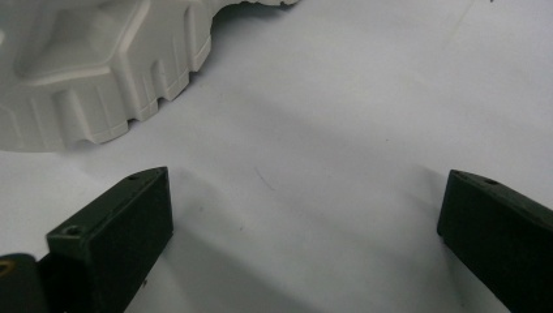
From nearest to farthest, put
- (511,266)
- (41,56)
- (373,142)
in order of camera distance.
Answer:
(511,266), (41,56), (373,142)

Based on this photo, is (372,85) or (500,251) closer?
(500,251)

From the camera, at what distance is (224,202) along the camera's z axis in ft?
0.433

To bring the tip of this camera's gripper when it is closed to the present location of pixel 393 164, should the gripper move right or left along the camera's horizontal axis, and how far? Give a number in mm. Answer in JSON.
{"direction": "right", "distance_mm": 49}

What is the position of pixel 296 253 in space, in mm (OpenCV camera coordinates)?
(9, 42, 121)

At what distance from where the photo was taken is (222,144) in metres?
0.146

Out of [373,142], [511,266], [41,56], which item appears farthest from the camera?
[373,142]

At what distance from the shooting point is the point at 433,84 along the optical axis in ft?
0.529

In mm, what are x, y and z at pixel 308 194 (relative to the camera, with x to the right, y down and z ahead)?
(15, 18, 133)

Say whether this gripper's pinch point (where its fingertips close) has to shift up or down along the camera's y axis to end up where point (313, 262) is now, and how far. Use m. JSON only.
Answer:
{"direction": "down", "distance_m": 0.038}

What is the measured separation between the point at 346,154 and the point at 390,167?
0.072ft

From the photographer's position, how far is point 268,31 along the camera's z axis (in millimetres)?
183

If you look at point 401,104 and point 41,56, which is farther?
point 401,104

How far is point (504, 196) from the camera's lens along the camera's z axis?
74 millimetres

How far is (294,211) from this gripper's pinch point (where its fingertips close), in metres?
0.025

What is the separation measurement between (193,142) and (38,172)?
3.12 inches

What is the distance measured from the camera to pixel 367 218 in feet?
0.417

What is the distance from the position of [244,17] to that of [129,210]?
161 millimetres

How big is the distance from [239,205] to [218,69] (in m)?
0.086

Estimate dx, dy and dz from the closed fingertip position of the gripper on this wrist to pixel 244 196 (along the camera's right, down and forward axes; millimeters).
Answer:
(-24, 12, 21)

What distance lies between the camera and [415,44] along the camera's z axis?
17.6 cm

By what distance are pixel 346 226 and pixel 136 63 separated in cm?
12.3

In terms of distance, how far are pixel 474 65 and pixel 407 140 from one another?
7.0 cm

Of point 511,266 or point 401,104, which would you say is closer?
point 511,266

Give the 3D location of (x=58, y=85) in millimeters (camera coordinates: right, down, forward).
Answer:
(-90, -29, 116)

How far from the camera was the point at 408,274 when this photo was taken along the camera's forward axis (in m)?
0.117

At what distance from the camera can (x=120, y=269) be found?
6.7 cm
